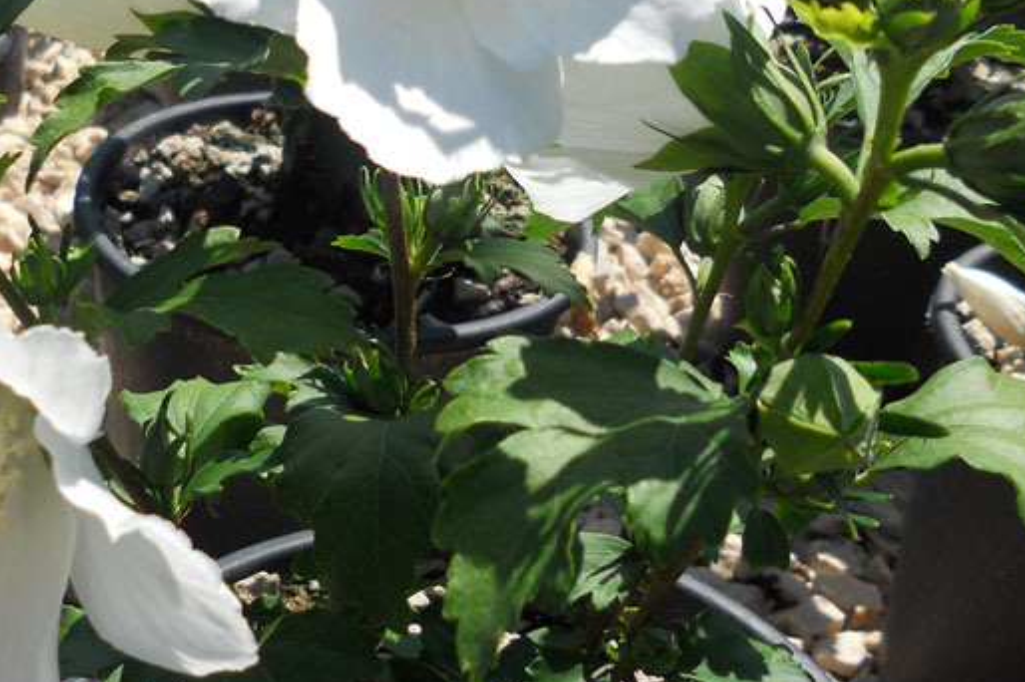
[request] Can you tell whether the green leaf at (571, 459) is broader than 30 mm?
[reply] yes
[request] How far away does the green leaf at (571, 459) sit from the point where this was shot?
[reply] The camera is 342 mm from the green leaf at (571, 459).
